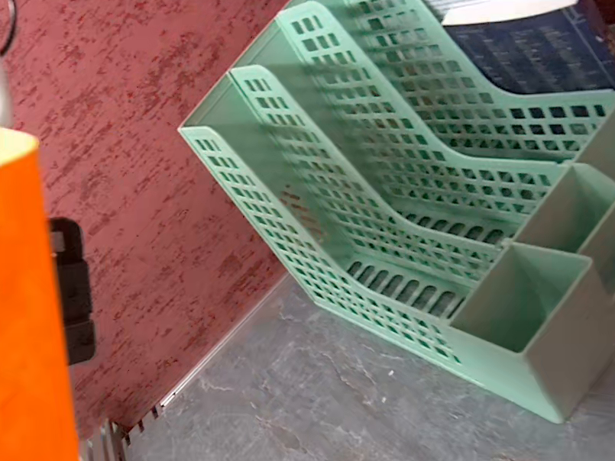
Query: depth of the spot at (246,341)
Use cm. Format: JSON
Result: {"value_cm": 70.4}
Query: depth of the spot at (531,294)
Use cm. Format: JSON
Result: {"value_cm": 46.4}
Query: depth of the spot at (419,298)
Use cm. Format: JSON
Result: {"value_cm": 58.1}
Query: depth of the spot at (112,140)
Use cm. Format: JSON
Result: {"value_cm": 67.1}
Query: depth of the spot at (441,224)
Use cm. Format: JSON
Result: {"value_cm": 64.5}
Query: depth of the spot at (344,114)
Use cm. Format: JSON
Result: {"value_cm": 63.8}
